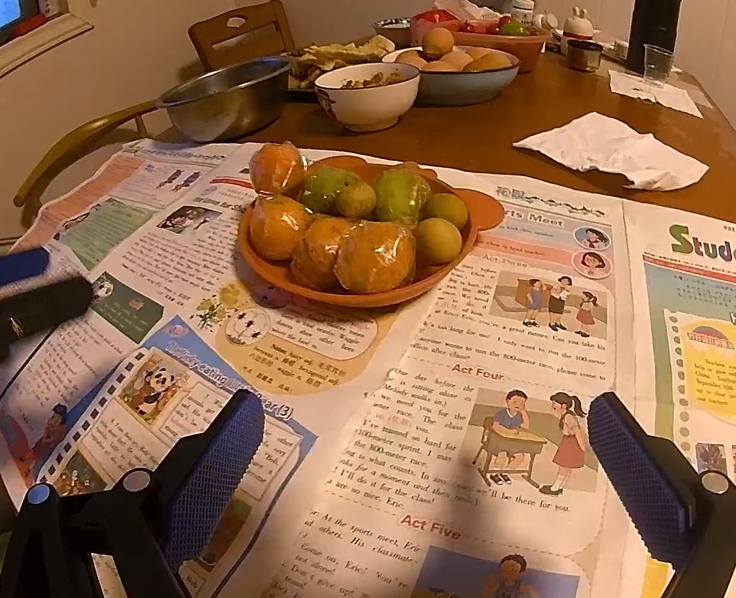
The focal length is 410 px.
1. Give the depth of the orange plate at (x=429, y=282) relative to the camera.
7.8 inches
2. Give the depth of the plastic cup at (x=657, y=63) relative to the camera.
19.9 inches
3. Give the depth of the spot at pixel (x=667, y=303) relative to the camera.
7.7 inches
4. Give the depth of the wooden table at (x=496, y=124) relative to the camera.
15.6 inches
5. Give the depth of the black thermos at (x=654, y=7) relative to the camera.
18.7 inches
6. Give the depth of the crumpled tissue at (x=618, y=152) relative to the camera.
12.6 inches
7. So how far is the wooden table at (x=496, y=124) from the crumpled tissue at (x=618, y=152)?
5.4 inches
